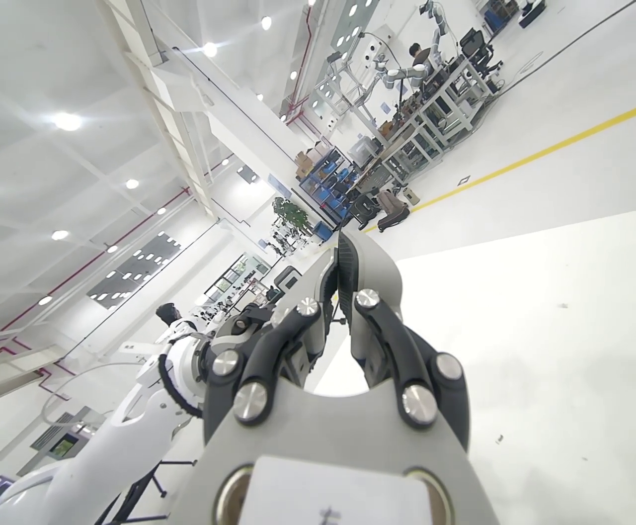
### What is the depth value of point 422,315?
20.8 inches

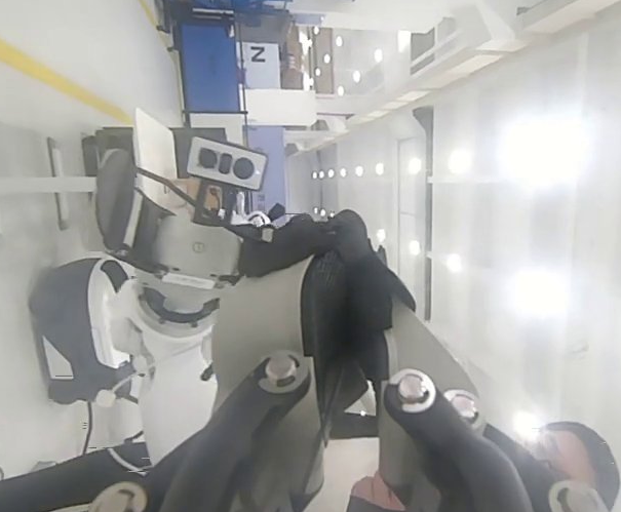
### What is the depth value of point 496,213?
190.6 inches

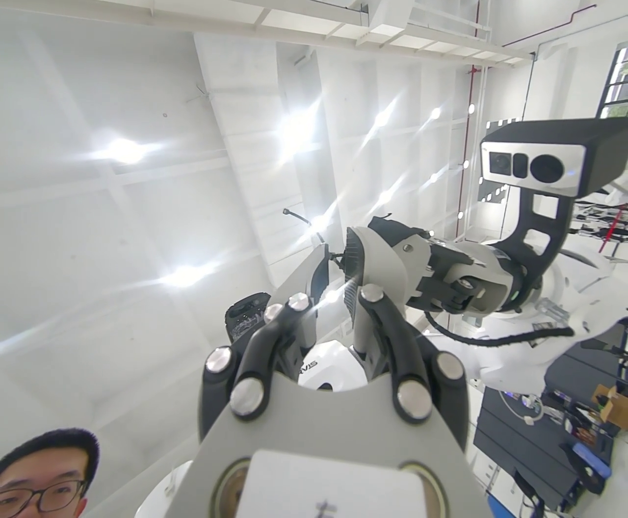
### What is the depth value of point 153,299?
86.2 inches

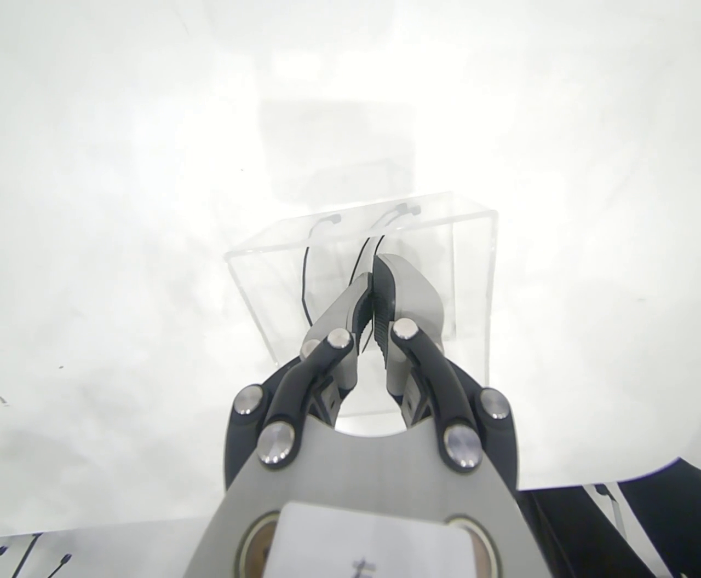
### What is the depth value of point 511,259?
5.1 inches

